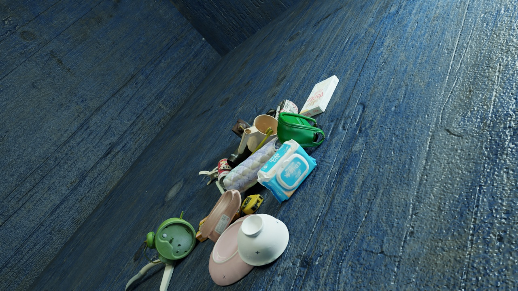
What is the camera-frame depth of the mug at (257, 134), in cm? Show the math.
Edges: (237, 148), (277, 124)
Physical size across the line of sight ≈ 14.4 cm
Size in pixels = √((277 - 237)² + (148 - 124)²) = 47 px
Focal length ≈ 370 px
Distance = focal length · physical size / size in pixels = 370 · 14.4 / 47 = 113.4 cm
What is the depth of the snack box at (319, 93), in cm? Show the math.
Edges: (333, 75), (310, 117)
Physical size across the line of sight ≈ 15.2 cm
Size in pixels = √((333 - 310)² + (117 - 75)²) = 48 px
Distance = focal length · physical size / size in pixels = 370 · 15.2 / 48 = 117.2 cm
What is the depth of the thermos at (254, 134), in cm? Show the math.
Edges: (227, 159), (276, 122)
Physical size across the line of sight ≈ 21.0 cm
Size in pixels = √((276 - 227)² + (159 - 122)²) = 61 px
Distance = focal length · physical size / size in pixels = 370 · 21.0 / 61 = 127.4 cm
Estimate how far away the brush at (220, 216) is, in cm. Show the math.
Edges: (239, 192), (202, 238)
Physical size across the line of sight ≈ 15.5 cm
Size in pixels = √((239 - 202)² + (238 - 192)²) = 59 px
Distance = focal length · physical size / size in pixels = 370 · 15.5 / 59 = 97.2 cm
